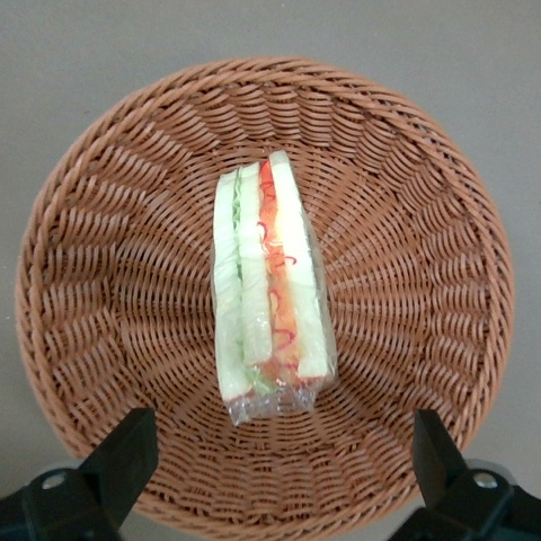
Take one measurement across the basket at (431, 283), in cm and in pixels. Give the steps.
Actual span ≈ 29.1 cm
Edges: (16, 299), (513, 299)
Span in pixels = 513 - 16 = 497 px
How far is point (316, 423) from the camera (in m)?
0.31
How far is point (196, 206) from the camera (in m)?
0.29
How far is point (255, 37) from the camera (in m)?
0.29
